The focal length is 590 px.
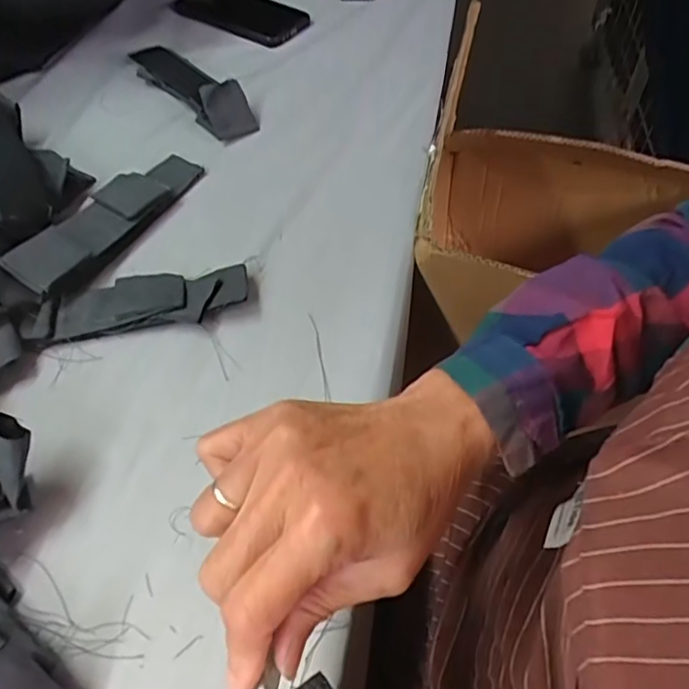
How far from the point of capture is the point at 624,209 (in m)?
0.95

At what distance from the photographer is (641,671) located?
0.584 ft

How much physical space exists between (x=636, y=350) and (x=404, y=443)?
0.14 metres

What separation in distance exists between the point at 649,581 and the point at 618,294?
0.459 ft

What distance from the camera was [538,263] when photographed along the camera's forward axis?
1109 mm

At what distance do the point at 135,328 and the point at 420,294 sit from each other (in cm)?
23.2

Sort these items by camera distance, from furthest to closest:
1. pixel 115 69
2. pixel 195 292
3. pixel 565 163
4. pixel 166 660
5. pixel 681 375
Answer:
pixel 565 163, pixel 115 69, pixel 195 292, pixel 166 660, pixel 681 375

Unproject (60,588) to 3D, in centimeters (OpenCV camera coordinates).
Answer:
(-16.4, 14.1, 33.9)

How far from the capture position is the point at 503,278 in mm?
457

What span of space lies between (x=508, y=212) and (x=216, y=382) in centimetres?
73.3

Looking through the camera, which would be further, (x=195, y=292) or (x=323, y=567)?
(x=195, y=292)

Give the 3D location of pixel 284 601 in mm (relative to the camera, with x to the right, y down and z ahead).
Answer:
(-20, 87, 199)

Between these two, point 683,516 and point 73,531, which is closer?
point 683,516

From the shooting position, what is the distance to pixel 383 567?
21.9 centimetres

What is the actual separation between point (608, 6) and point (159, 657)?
207.1cm

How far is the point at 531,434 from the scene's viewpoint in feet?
0.86

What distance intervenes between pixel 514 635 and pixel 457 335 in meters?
0.27

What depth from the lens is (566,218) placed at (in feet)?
3.23

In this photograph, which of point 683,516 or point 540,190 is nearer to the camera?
point 683,516

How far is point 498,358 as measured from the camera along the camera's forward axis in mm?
269

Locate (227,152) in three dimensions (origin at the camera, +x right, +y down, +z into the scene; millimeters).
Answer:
(-113, -185, 567)

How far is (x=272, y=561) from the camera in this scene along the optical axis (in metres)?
0.20

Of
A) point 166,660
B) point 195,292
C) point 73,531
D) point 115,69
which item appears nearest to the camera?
point 166,660
